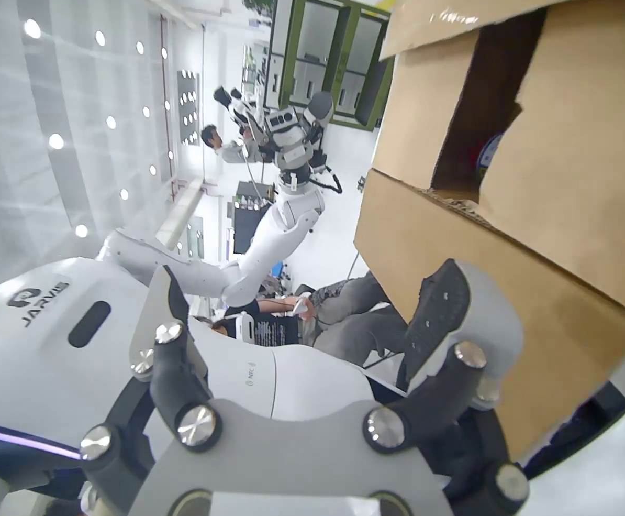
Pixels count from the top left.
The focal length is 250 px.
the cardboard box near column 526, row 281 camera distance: 142 millimeters.
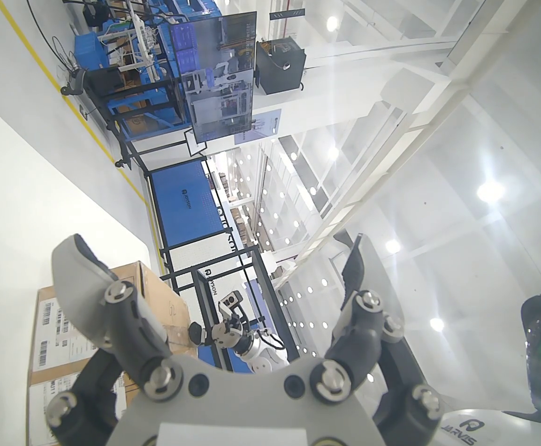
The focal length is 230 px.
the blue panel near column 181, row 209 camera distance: 3607 millimeters.
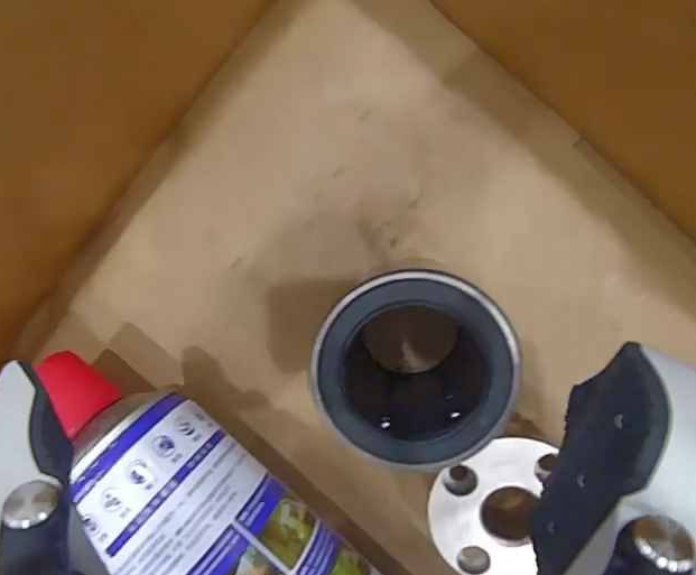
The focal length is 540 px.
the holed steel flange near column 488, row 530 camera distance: 176 millimeters.
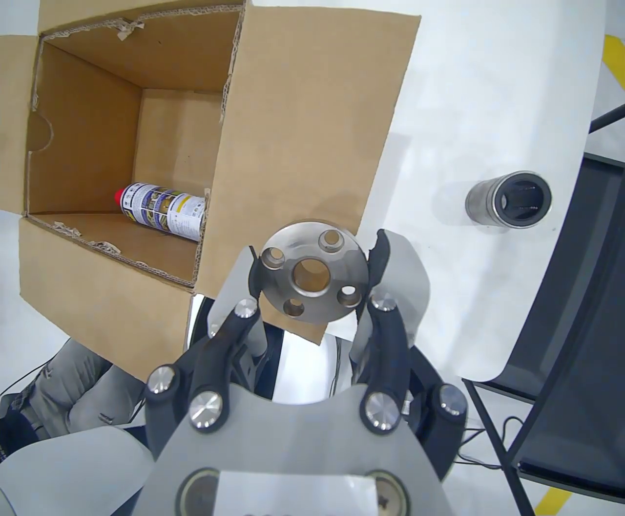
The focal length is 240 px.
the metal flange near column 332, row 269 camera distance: 111 millimeters.
